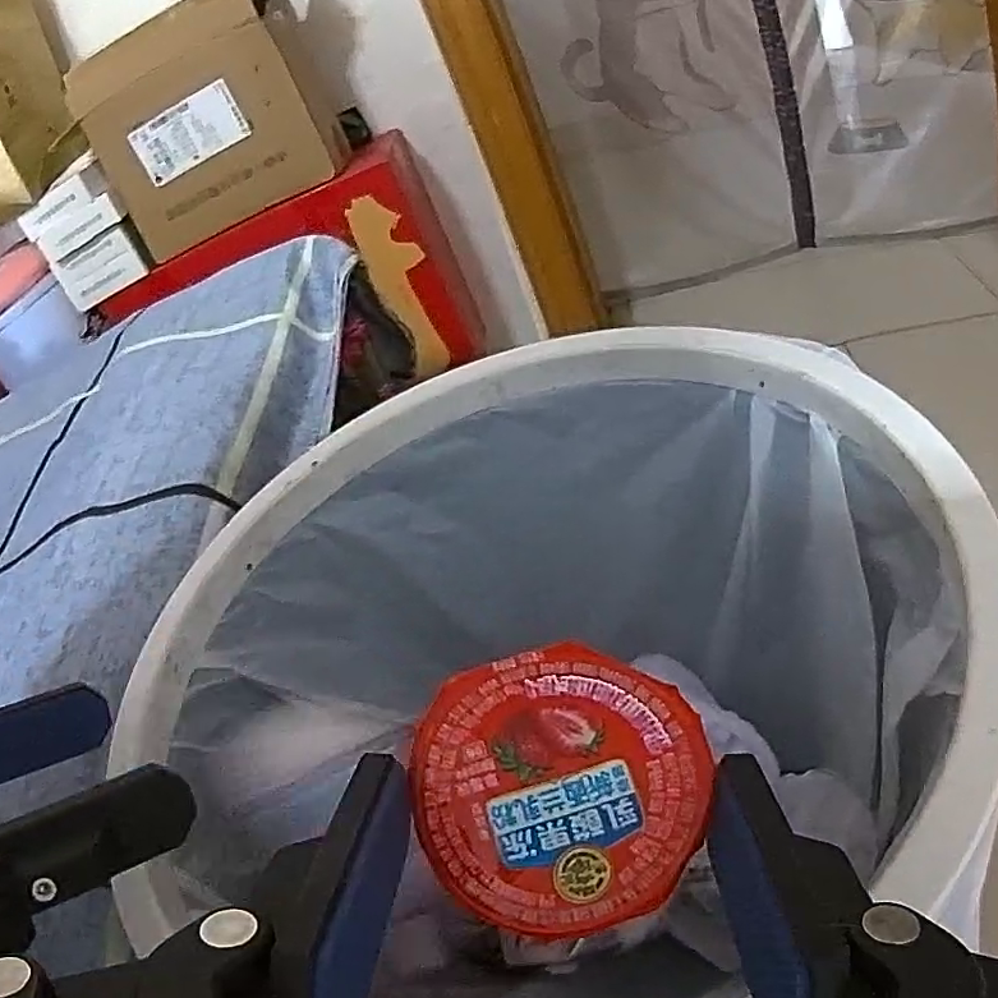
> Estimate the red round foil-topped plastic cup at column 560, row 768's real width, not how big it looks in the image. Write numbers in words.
Five centimetres
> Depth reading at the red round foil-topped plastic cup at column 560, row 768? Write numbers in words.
Twelve centimetres
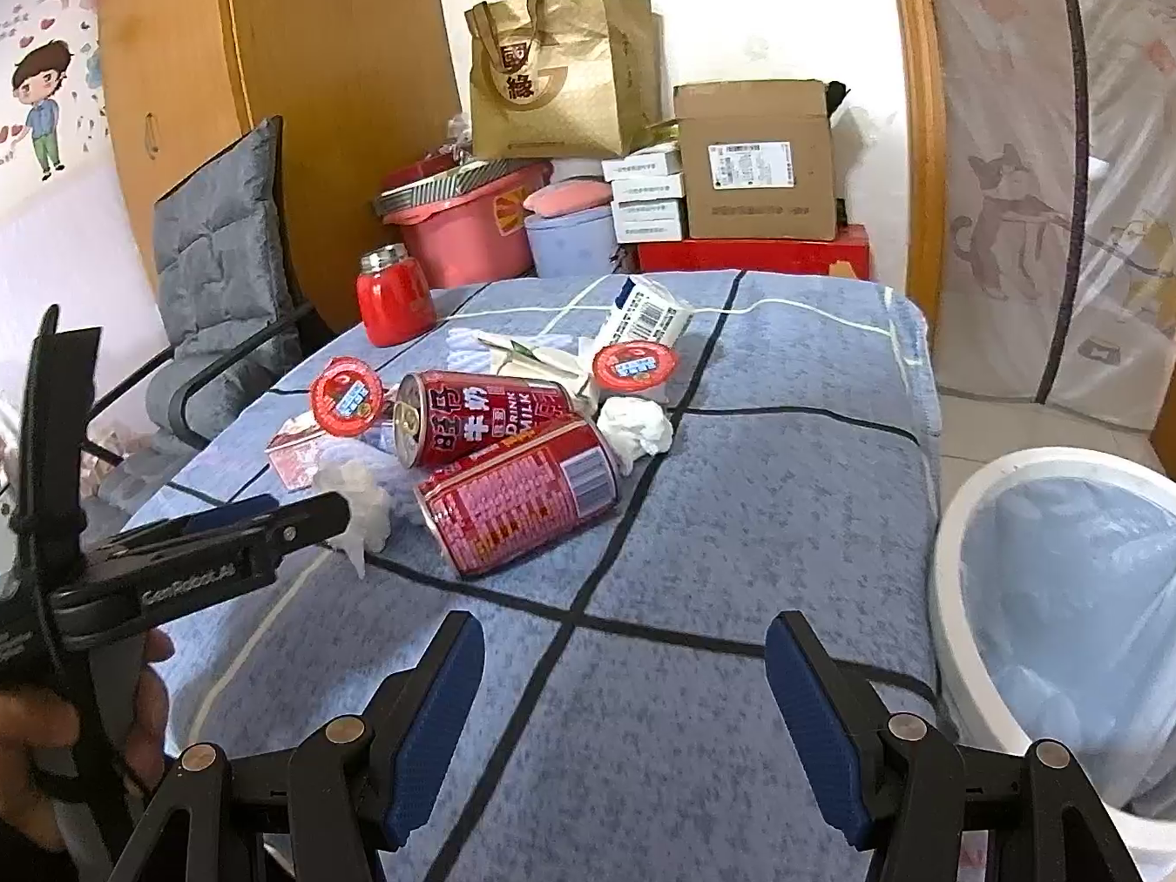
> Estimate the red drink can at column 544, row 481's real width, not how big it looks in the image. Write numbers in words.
Five centimetres
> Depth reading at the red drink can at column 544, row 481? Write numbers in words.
Twenty-three centimetres
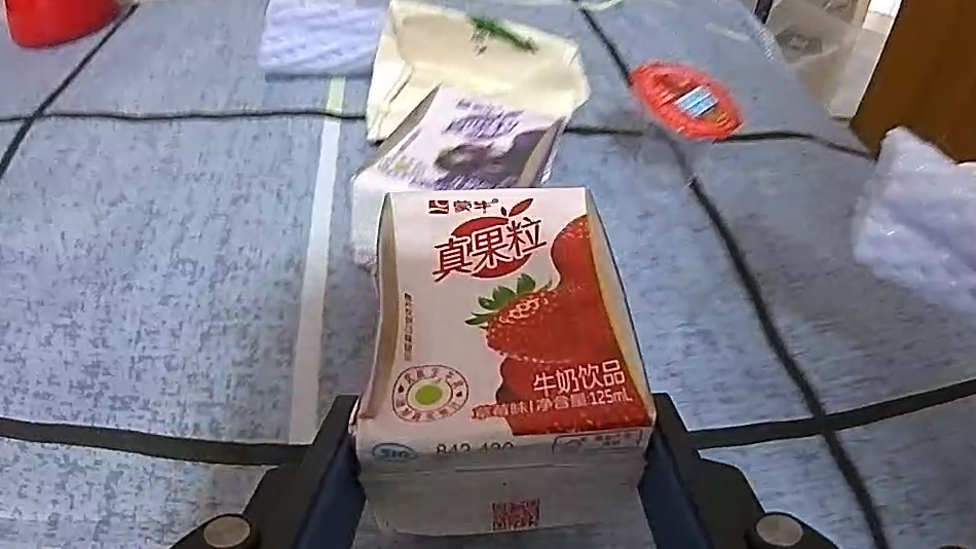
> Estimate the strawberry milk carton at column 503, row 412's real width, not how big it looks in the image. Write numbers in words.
Five centimetres
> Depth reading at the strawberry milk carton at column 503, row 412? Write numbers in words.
Ten centimetres
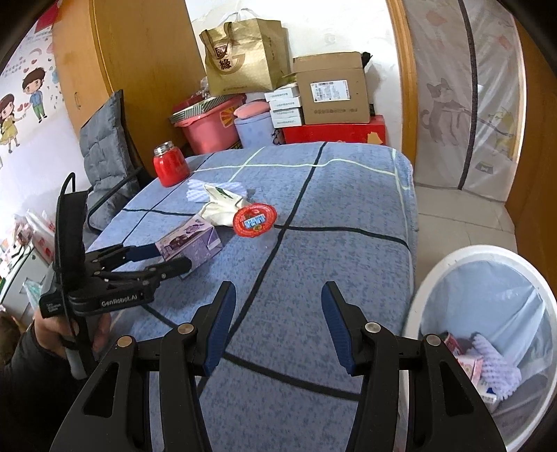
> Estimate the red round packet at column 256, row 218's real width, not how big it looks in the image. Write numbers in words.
Five centimetres
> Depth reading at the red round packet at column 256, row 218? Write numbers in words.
Twenty-two centimetres
